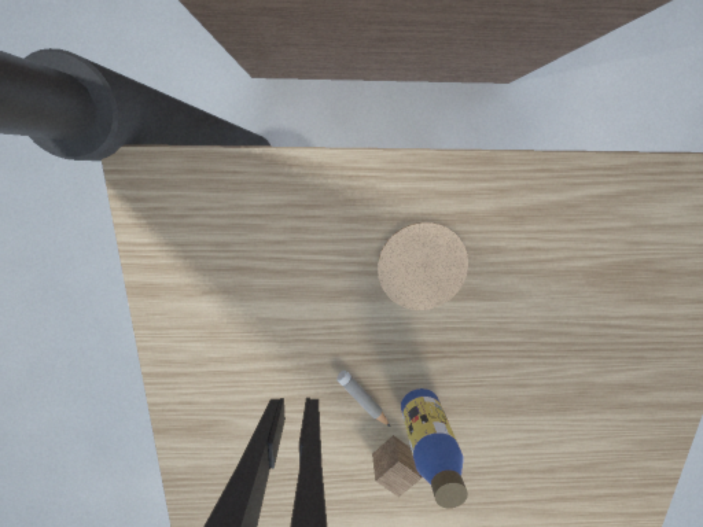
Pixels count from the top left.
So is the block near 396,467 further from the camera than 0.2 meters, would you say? Yes.
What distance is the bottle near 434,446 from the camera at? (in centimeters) Around 32.1 centimeters.
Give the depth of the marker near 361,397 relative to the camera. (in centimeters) Approximately 38.4 centimeters.
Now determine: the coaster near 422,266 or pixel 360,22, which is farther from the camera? Pixel 360,22 is the more distant one.
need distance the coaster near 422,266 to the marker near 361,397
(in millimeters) Just about 169 millimeters.
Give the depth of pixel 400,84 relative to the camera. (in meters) The depth is 0.929 meters.
